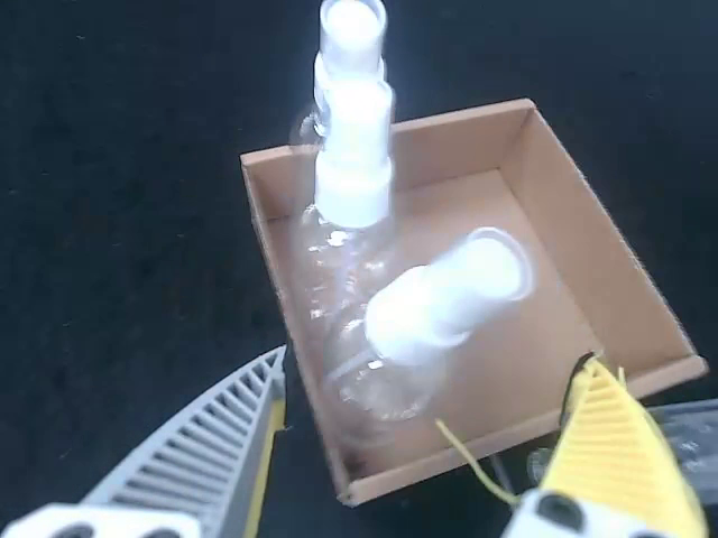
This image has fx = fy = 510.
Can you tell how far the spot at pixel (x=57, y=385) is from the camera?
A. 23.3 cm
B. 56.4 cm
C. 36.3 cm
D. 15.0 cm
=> A
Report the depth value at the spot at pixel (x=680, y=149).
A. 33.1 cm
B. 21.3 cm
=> A
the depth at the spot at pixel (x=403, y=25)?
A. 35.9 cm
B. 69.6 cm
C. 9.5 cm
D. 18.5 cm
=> A
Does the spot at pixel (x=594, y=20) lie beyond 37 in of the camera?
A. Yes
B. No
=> B
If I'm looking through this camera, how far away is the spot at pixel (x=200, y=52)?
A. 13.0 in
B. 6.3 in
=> A
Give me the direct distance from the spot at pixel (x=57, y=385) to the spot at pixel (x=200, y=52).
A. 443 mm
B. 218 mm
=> B
